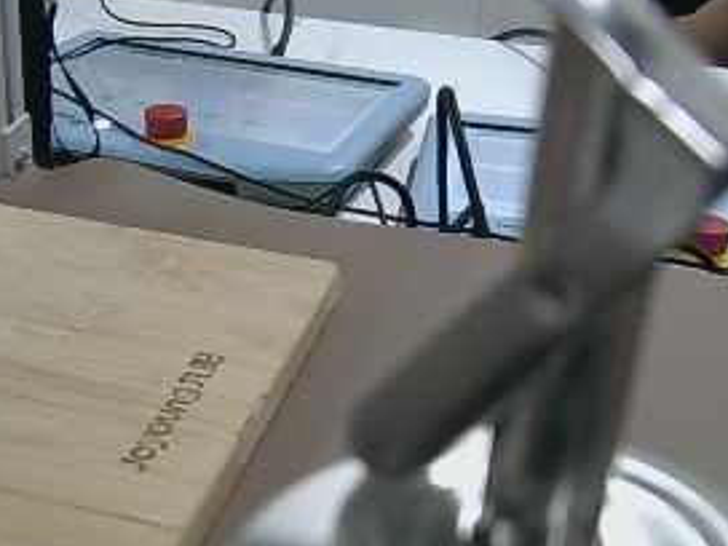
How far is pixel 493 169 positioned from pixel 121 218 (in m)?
0.361

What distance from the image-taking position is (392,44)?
1.158 meters

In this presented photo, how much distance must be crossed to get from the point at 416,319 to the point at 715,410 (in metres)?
0.113

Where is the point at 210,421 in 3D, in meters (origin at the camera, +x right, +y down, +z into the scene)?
(-0.046, 0.045, 0.368)

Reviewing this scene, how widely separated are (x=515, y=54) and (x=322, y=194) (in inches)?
17.08

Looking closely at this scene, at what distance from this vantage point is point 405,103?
902 mm

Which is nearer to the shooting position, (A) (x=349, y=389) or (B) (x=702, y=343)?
(A) (x=349, y=389)

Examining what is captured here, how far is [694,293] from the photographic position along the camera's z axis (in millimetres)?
509

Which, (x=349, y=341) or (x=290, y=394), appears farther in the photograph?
(x=349, y=341)

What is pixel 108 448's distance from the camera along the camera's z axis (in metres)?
0.351

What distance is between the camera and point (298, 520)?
99 millimetres

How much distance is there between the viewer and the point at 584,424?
88 mm

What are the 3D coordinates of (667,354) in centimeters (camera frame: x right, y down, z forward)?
(11.2, 3.1, 46.3)

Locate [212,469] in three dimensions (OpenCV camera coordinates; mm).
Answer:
(-43, 56, 346)

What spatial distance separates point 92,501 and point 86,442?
0.028m

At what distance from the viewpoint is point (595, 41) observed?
0.267 feet

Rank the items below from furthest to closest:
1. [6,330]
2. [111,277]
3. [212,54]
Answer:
[212,54], [111,277], [6,330]

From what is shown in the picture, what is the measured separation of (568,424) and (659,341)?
0.395 meters

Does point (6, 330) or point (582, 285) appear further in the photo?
point (6, 330)

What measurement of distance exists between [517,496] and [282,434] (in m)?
0.308

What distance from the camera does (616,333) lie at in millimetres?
85

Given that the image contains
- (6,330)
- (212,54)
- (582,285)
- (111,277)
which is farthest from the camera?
(212,54)

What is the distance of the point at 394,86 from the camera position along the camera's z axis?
3.083ft
